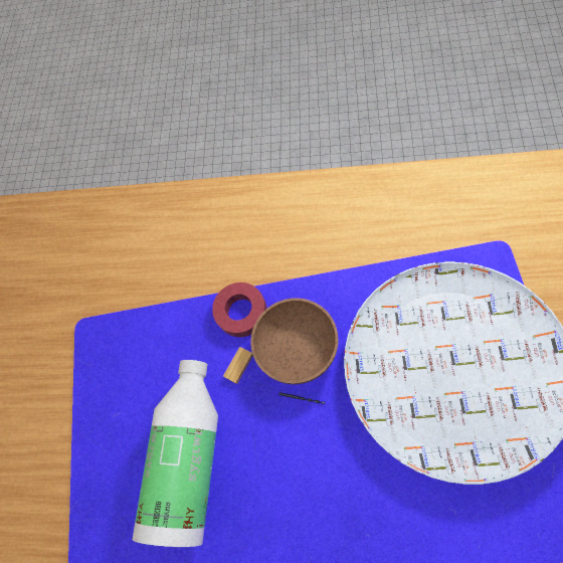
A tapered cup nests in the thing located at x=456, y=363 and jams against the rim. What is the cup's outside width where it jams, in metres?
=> 0.226
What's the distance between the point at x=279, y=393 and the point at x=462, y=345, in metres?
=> 0.205
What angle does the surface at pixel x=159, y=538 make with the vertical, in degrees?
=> 84
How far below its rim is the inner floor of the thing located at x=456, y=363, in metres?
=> 0.021
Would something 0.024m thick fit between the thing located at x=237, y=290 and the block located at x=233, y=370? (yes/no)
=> No
